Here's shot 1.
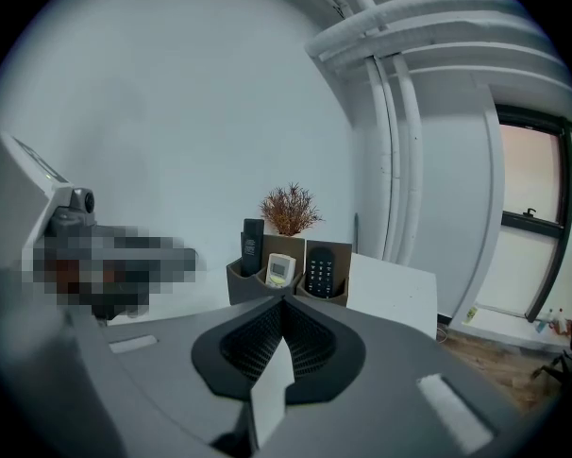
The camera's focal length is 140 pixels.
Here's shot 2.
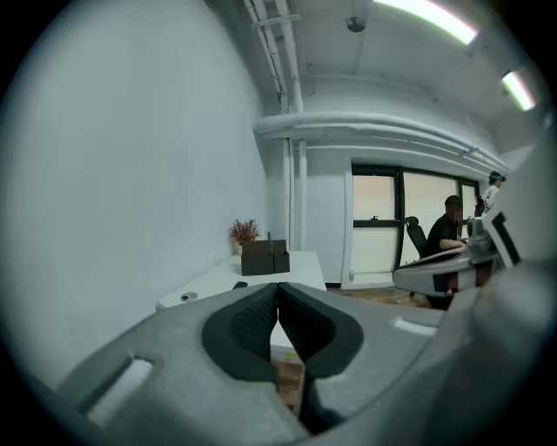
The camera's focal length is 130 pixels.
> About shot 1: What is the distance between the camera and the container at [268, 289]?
246 mm from the camera.
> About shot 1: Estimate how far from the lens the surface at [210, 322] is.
Close to 64 mm.
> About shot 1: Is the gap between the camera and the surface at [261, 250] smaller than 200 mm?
No.
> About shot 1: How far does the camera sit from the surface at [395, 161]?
It's 714 mm away.
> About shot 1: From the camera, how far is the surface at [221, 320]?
67 mm, roughly.
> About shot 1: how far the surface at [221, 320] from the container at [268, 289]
They're about 188 mm apart.
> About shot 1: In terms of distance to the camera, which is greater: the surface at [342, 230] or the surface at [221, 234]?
The surface at [342, 230] is deeper.
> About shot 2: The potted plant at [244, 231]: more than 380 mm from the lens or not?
Yes.
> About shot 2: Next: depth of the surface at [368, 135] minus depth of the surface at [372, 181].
-567 mm.
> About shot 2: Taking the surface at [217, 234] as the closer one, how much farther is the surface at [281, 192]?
That's about 945 mm.
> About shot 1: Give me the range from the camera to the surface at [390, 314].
The surface at [390, 314] sits about 240 mm away.
